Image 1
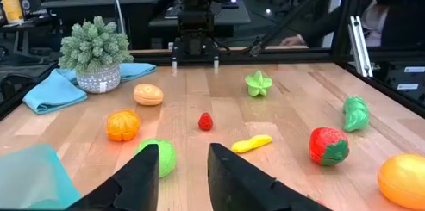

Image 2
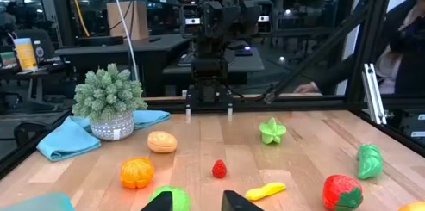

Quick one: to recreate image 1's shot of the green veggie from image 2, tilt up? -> No
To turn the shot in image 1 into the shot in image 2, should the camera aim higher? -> Yes
